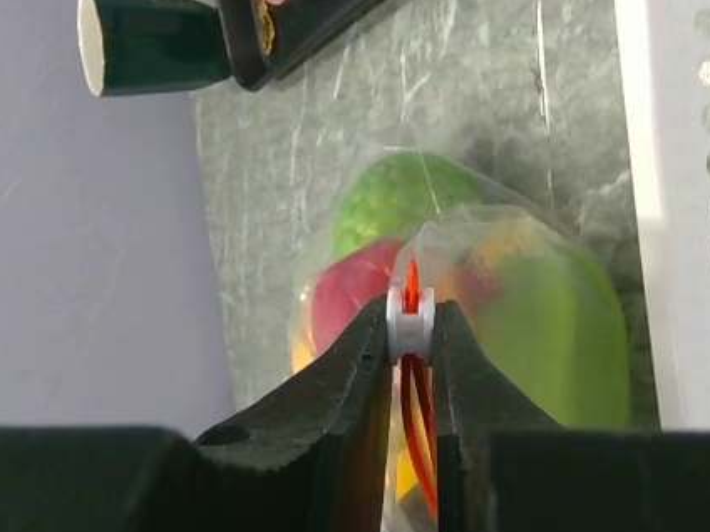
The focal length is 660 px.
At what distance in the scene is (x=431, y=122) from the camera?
1.188ft

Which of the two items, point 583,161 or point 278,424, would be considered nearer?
point 278,424

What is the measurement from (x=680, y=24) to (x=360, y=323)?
0.106m

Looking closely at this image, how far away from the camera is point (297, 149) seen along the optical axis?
51.5 cm

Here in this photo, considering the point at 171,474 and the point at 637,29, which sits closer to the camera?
the point at 171,474

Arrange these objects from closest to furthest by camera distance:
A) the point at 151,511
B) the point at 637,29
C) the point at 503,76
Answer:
the point at 151,511 → the point at 637,29 → the point at 503,76

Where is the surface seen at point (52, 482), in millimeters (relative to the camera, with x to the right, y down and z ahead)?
(-15, 11, 35)

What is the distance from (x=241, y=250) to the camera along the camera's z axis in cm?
66.3

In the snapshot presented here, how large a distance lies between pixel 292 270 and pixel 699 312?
0.431 meters

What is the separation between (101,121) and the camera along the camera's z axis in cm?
70.9

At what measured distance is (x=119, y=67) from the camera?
52.1 centimetres

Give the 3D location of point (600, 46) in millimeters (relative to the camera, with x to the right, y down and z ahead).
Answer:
(100, -90, 256)

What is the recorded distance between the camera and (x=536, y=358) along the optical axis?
0.745 feet

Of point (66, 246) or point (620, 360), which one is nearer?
point (620, 360)

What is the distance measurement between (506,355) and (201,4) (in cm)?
45.1

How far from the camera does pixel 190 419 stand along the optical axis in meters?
0.787

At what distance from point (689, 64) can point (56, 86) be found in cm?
67.1

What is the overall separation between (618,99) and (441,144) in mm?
121

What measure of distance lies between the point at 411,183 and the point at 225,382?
1.848ft

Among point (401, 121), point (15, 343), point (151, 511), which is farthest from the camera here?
point (15, 343)

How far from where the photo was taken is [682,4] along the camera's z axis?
147 millimetres

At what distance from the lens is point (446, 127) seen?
353mm

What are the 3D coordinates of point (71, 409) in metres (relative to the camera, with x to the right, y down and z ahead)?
(-0.292, 0.147, 0.727)
